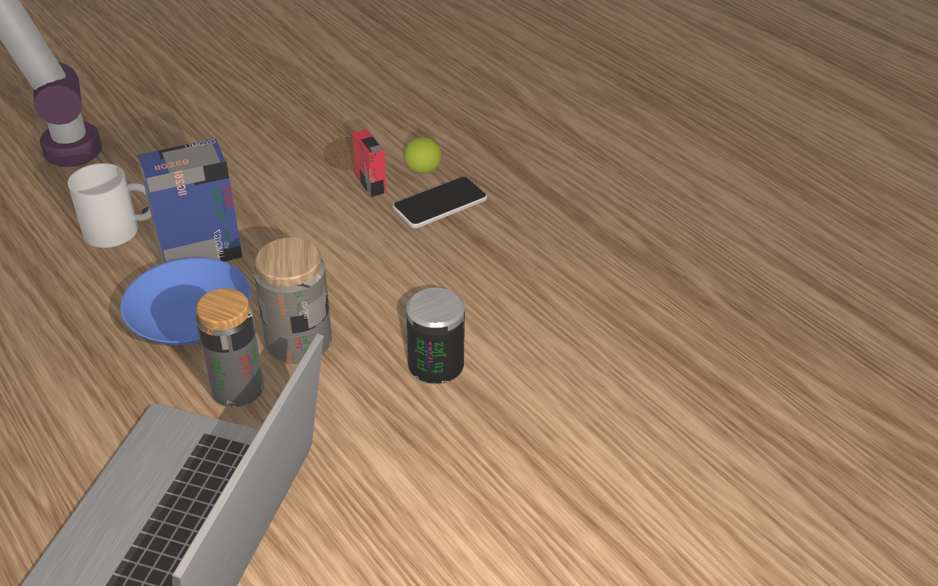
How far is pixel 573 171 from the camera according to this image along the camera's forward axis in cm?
172.8

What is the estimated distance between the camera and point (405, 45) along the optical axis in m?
2.034

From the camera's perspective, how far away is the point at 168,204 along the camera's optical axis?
144.0cm

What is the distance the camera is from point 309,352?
1.118 m

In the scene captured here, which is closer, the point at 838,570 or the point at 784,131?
the point at 838,570

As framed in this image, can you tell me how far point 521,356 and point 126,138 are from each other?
82.8 cm

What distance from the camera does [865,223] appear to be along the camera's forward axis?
1636 millimetres

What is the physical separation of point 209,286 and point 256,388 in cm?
23.0

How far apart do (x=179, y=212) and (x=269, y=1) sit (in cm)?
85.9

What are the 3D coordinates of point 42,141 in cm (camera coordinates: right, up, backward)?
(-69.7, 24.8, -170.6)

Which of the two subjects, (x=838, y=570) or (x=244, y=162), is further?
(x=244, y=162)

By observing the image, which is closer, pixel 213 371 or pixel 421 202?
pixel 213 371

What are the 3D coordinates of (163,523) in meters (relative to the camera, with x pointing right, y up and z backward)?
(-0.345, -0.260, -1.180)

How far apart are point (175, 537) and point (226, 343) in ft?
0.758

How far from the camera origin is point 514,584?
3.752ft

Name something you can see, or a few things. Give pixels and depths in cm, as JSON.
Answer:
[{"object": "laptop", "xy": [181, 491], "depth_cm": 121.4}, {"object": "jar", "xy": [229, 347], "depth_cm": 125.3}]

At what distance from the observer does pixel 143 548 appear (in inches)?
45.51

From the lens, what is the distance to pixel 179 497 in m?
1.208
